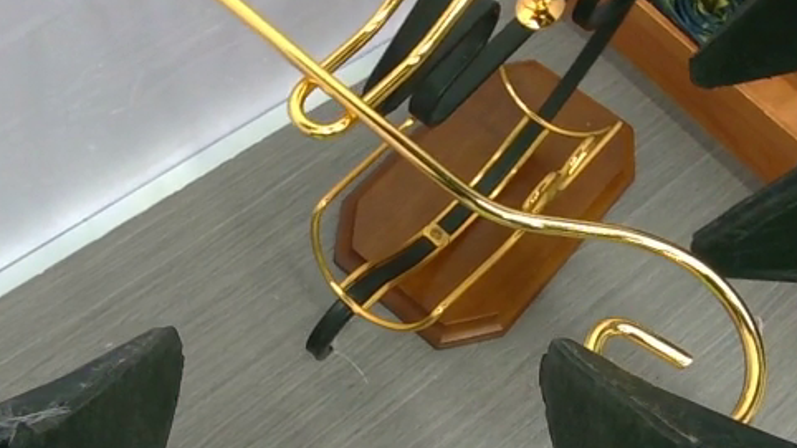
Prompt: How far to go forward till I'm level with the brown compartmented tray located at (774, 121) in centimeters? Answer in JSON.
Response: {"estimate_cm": 25.8}

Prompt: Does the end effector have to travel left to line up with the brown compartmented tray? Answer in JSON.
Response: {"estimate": false}

